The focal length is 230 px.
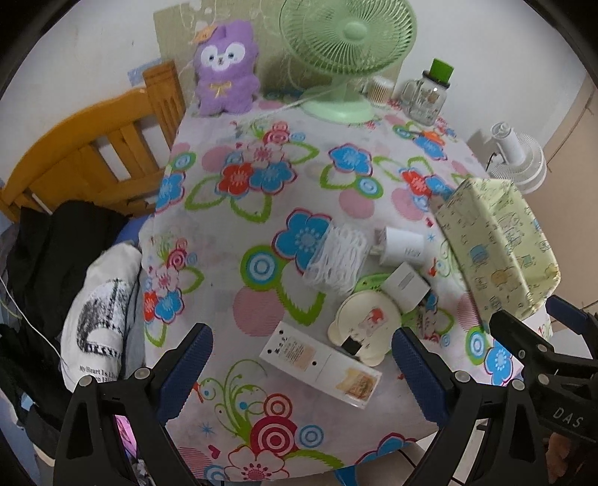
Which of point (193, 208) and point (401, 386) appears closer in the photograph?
point (401, 386)

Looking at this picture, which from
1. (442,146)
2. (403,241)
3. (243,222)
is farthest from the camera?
(442,146)

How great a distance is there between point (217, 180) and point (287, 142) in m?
0.144

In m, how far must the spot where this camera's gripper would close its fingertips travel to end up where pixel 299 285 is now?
0.132

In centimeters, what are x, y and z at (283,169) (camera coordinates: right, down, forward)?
(-2.9, -14.1, 33.6)

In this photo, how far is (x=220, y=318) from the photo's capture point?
0.785 feet

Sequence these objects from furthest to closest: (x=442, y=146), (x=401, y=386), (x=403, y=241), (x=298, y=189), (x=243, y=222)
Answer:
(x=442, y=146) → (x=298, y=189) → (x=243, y=222) → (x=403, y=241) → (x=401, y=386)

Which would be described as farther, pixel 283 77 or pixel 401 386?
pixel 283 77

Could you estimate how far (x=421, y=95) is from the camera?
0.385 m

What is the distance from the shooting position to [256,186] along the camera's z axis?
31.9cm

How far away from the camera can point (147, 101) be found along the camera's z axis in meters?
0.340

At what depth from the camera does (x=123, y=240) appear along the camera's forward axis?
572mm

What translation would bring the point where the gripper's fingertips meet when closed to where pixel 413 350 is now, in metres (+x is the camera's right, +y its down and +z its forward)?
(0.050, 0.005, -0.042)

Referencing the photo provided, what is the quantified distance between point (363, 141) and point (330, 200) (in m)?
0.176

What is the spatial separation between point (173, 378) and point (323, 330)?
7.49 inches

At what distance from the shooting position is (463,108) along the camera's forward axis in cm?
52.5

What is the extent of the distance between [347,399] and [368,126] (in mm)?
482

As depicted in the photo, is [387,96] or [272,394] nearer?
[272,394]

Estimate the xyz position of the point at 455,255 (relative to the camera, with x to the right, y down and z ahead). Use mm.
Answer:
(237, -9, 295)

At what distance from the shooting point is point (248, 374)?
21.7 centimetres

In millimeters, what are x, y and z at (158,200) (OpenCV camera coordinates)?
(-223, -94, 300)

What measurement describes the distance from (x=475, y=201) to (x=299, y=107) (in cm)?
40.2

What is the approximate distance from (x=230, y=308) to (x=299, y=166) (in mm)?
236

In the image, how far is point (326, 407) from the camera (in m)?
0.207

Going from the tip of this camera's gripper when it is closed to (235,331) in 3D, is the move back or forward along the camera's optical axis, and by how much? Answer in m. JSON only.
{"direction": "forward", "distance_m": 0.104}

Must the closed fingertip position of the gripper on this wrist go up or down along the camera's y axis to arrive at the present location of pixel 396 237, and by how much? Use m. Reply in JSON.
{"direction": "up", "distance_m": 0.064}

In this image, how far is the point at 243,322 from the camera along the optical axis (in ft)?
0.787
